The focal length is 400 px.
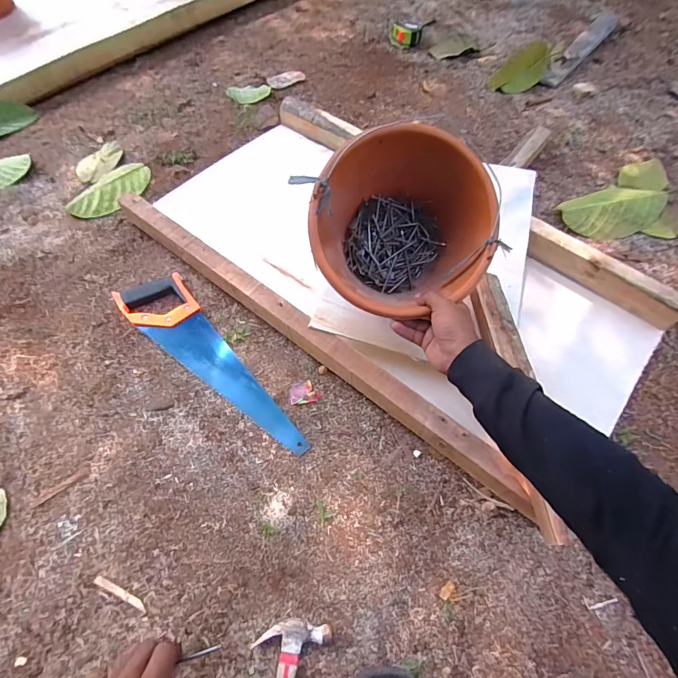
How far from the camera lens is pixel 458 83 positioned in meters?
1.13

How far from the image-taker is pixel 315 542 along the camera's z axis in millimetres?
558

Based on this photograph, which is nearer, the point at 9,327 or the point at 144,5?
the point at 9,327

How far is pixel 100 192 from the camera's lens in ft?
2.93

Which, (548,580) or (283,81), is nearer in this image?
(548,580)

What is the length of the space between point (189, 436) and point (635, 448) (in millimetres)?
726

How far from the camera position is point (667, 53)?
1166mm

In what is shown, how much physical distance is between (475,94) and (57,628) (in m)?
1.42

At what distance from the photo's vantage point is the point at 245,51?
4.081 feet

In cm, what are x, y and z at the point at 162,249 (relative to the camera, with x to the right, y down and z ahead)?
(-36.3, -18.1, 85.3)

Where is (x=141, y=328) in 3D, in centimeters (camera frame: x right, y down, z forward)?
(-35.9, -1.6, 74.5)

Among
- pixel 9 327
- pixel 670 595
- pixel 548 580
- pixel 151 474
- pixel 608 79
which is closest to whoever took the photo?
pixel 670 595

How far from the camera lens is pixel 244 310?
30.12 inches

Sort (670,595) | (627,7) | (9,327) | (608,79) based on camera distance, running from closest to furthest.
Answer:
(670,595), (9,327), (608,79), (627,7)

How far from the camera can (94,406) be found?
672 millimetres

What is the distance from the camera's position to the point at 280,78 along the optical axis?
1152 mm

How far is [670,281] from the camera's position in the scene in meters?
0.78

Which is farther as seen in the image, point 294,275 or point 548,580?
point 294,275

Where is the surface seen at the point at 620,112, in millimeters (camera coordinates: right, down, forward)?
(744, -596, 1044)

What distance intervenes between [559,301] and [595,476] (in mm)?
482

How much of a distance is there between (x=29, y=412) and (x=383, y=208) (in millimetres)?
666

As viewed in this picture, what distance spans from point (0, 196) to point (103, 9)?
0.68m

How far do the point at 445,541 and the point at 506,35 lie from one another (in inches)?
57.12
